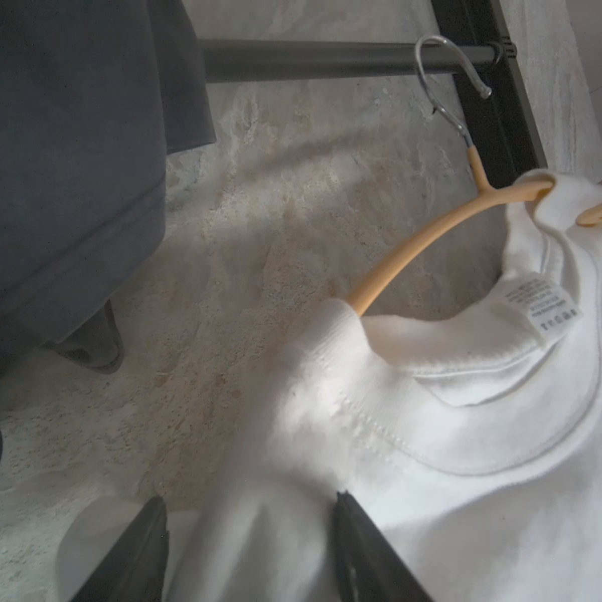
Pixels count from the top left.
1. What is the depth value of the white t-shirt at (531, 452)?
about 119 millimeters
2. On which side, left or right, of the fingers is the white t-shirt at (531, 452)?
right
